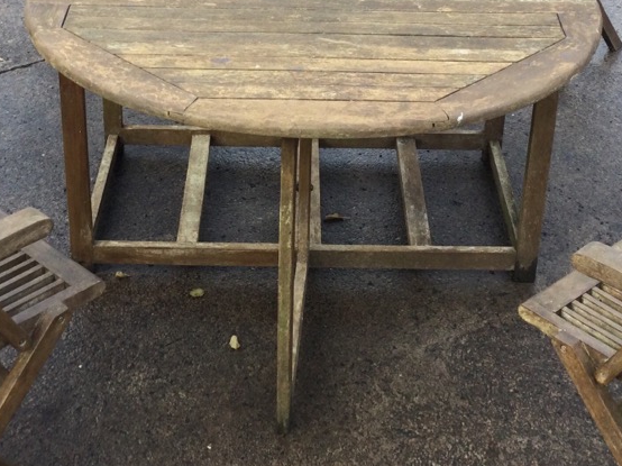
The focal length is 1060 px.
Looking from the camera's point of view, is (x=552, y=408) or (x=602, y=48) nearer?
(x=552, y=408)

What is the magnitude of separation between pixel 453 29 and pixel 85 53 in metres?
0.89

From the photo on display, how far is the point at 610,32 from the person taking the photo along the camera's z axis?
14.0ft

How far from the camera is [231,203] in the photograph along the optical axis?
3511mm

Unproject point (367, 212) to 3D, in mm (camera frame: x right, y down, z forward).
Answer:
(185, -69, 3505)

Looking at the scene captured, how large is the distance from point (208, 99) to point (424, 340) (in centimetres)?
109

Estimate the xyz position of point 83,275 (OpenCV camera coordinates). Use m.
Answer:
(-0.52, 0.10, 2.44)

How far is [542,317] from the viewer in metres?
2.32

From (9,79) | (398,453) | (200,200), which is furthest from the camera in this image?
(9,79)

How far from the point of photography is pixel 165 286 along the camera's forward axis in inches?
124

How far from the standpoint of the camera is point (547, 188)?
323cm

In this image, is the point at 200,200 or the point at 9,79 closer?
the point at 200,200

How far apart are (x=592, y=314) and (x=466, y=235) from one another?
3.47 ft

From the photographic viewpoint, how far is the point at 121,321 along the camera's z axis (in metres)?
3.02

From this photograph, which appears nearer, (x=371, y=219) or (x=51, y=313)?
(x=51, y=313)

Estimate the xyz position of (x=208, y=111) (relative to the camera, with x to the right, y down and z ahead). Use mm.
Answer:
(-218, -257, 2235)

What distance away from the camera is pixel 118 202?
3494mm

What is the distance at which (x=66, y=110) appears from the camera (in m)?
2.81

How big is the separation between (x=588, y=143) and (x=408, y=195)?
0.85m

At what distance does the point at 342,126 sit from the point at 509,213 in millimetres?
1260

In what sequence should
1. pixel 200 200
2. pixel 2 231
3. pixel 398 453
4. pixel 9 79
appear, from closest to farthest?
pixel 2 231 < pixel 398 453 < pixel 200 200 < pixel 9 79

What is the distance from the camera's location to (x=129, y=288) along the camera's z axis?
3.14 meters

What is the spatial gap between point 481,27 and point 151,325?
1234mm
